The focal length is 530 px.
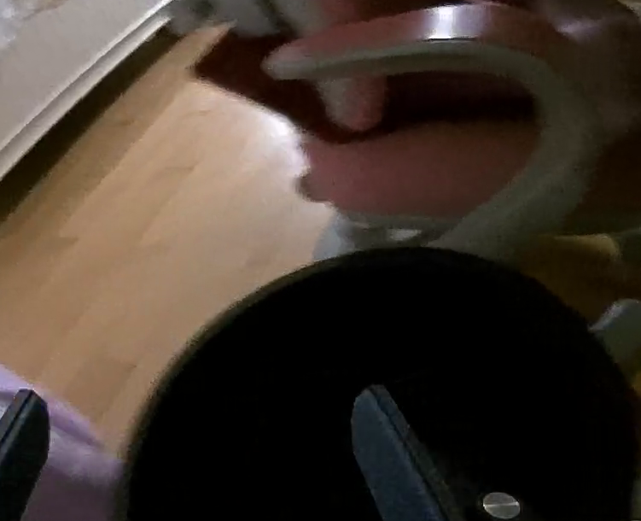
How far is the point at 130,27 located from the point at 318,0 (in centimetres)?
205.2

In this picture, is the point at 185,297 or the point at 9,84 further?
the point at 9,84

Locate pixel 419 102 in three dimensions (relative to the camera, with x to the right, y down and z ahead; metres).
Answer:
(0.092, -0.138, 0.452)

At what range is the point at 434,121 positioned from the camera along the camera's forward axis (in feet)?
1.439

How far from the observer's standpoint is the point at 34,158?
1939 millimetres

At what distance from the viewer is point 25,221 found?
157.5cm

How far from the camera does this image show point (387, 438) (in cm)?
10.0

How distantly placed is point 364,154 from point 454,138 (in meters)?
0.099

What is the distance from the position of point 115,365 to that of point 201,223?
40.8 cm

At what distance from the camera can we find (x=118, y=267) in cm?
122.3

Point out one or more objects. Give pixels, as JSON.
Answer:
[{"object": "black bin", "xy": [276, 455]}]

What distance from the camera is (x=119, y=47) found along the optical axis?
2.012 metres

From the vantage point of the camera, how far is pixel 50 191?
166.2 cm

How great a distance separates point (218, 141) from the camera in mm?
1481

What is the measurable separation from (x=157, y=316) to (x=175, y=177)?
51.9 centimetres

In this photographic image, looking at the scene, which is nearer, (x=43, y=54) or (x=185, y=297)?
(x=185, y=297)

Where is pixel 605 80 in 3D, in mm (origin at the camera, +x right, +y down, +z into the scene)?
(187, -110, 287)

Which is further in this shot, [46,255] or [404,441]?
[46,255]
